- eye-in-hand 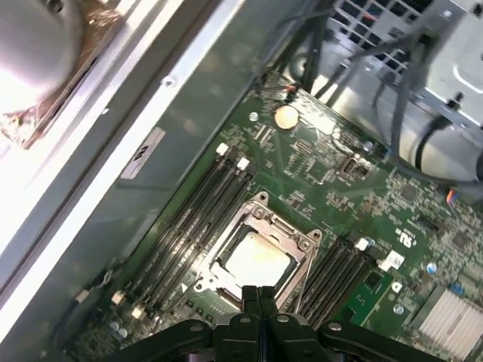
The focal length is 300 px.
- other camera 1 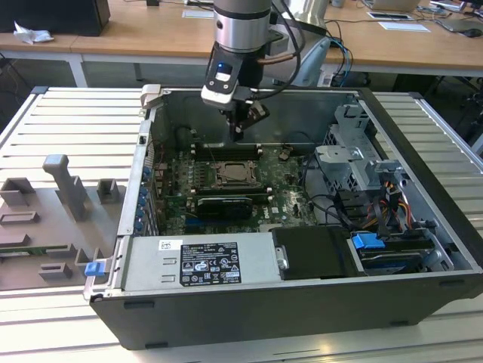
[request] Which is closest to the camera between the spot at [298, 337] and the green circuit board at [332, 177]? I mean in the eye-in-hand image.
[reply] spot at [298, 337]
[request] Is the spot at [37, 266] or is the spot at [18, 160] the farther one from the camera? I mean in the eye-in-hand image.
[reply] spot at [18, 160]
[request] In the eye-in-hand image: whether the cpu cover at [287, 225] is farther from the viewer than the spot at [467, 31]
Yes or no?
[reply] Yes
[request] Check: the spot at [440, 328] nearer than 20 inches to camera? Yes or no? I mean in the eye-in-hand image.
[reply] Yes
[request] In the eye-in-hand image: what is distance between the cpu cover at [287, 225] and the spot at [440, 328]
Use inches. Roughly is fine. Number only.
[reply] 6
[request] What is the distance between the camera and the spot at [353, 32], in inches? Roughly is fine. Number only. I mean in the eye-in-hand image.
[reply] 10
